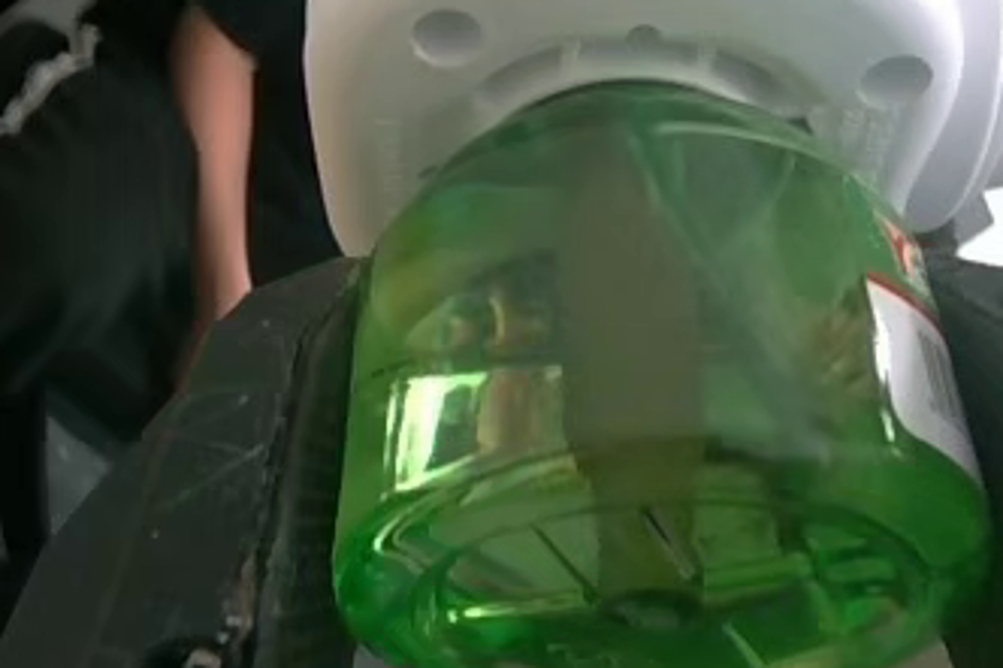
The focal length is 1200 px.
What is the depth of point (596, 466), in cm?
6.5
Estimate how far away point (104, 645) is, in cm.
5.9
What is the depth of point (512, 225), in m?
0.077
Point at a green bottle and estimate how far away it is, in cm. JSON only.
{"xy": [660, 473], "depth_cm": 6.6}
